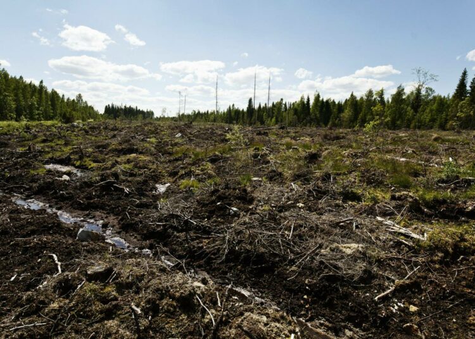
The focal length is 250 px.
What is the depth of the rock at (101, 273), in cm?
337.1
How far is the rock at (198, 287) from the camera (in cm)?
347.5
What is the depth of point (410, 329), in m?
2.998
